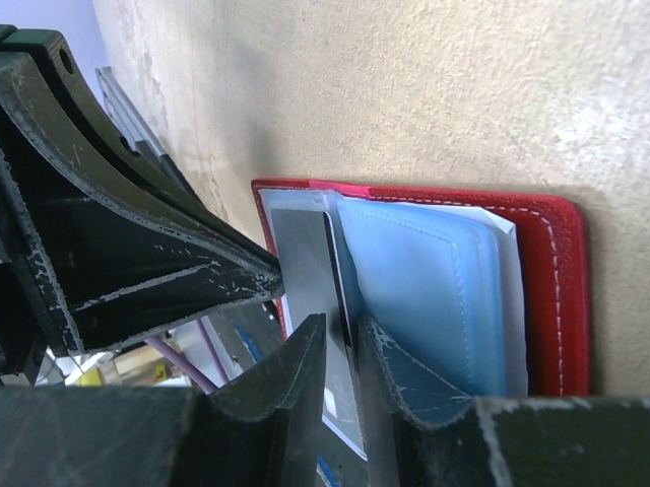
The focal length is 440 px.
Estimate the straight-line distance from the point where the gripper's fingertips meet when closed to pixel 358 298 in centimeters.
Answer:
1.2

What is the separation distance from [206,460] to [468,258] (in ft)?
0.236

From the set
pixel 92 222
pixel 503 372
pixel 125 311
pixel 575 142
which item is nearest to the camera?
pixel 575 142

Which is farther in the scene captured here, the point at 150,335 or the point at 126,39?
the point at 126,39

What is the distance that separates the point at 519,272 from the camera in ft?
0.283

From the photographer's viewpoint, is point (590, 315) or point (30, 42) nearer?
point (590, 315)

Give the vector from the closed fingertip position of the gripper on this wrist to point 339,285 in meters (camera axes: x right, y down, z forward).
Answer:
(0.000, -0.014, 0.004)

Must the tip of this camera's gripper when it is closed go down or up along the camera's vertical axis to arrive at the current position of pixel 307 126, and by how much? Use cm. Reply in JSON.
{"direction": "up", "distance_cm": 6.7}

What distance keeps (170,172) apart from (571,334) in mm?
357

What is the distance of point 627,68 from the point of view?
0.197 feet

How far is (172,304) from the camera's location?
0.176 metres

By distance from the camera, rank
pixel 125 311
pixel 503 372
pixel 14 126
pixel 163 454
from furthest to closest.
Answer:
pixel 125 311 → pixel 14 126 → pixel 503 372 → pixel 163 454

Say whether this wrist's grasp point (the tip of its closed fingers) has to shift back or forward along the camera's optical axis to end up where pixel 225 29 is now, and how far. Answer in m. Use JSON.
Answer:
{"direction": "forward", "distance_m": 0.037}

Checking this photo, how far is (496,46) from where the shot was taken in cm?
7.7

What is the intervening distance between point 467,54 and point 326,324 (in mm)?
102

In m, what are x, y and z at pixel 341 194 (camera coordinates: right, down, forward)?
(0.005, -0.015, 0.137)

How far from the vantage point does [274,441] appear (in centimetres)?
5.1

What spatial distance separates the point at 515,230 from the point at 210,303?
131mm

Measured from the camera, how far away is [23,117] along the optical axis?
11.3 cm

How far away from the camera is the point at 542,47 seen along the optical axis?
0.070m

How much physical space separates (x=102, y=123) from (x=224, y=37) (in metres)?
0.067

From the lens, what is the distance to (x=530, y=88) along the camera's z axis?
74 mm

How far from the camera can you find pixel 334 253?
5.83 inches

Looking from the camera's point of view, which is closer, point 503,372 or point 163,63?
point 503,372

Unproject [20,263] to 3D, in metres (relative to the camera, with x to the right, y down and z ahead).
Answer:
(-0.090, 0.006, 0.134)

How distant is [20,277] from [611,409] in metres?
0.155

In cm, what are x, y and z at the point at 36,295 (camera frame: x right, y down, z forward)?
(-9.1, 1.7, 14.2)
